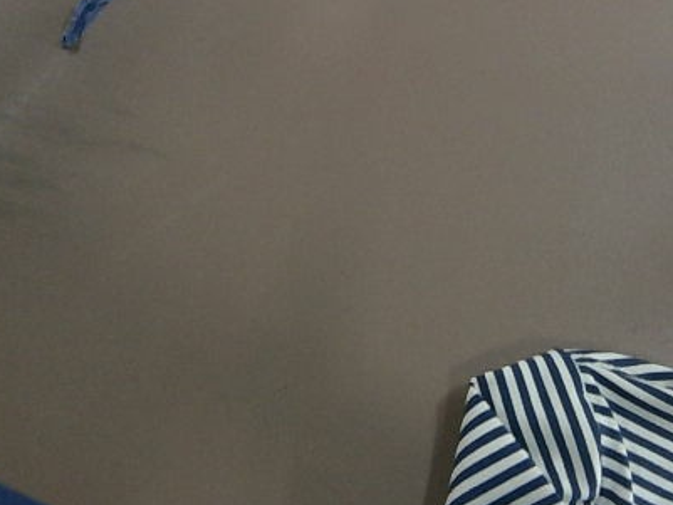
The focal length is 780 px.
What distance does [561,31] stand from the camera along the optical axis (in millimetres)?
350

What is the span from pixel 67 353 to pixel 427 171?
0.476ft

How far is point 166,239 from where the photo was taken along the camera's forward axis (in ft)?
0.900

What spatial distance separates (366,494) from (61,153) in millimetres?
157

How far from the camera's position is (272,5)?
0.326 metres

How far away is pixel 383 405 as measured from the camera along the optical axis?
0.263m

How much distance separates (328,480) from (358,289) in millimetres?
66

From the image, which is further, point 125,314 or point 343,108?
point 343,108

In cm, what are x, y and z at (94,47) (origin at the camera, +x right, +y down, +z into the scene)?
(-9.2, -7.9, 30.2)

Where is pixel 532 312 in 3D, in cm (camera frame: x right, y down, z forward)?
(7.3, 2.2, 28.7)

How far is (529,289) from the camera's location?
290 mm

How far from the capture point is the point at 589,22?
0.355 metres

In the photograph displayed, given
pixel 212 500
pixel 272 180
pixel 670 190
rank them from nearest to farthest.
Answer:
pixel 212 500
pixel 272 180
pixel 670 190

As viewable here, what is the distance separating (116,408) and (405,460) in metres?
0.093

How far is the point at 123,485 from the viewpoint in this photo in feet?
0.785

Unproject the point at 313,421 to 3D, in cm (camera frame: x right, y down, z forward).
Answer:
(-0.7, 5.5, 25.7)

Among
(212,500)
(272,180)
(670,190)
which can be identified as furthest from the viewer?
(670,190)

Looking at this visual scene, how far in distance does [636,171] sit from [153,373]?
0.210m

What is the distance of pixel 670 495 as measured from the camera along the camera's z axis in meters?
0.261

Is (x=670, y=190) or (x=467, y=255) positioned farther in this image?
(x=670, y=190)

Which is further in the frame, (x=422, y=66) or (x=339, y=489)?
(x=422, y=66)

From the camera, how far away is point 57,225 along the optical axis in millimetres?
270

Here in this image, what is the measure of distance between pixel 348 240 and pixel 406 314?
0.035 metres
